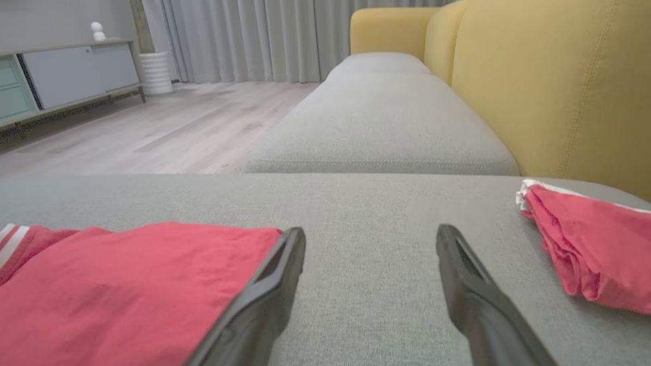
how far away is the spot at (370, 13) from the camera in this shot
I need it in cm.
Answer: 260.2 cm
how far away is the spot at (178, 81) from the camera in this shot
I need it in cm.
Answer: 385.4 cm
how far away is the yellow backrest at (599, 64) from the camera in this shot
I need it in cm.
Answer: 45.4 cm
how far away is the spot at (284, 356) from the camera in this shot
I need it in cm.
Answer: 19.9 cm
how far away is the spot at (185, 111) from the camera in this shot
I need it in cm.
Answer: 259.1 cm
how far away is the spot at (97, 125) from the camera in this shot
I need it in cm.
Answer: 235.7 cm
